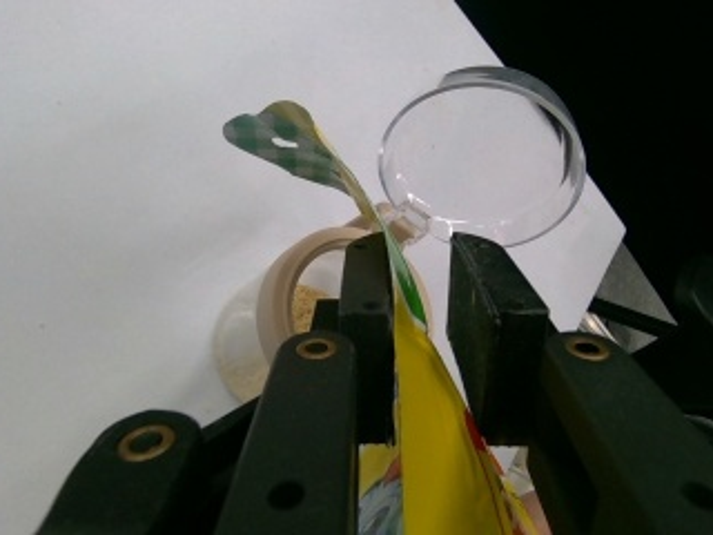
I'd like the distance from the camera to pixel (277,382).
6.8 cm.
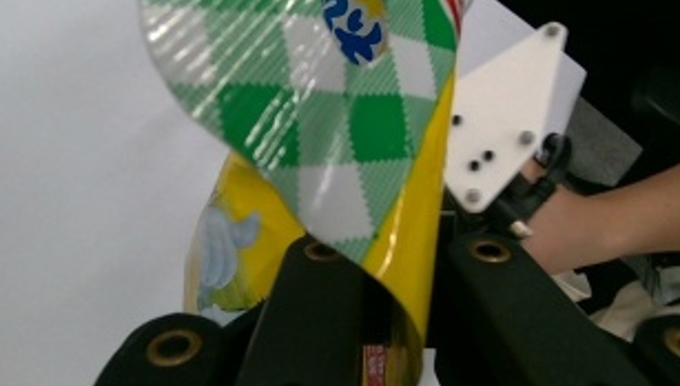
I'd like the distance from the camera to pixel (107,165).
29.5 cm.
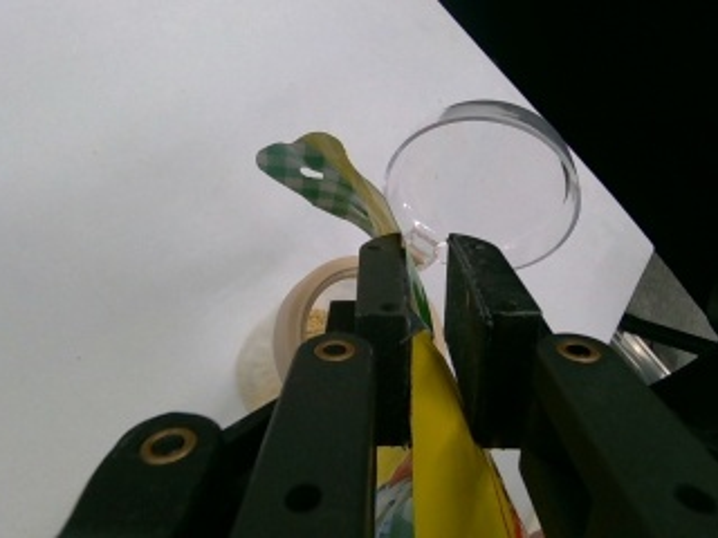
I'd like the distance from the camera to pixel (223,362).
27.7 cm.
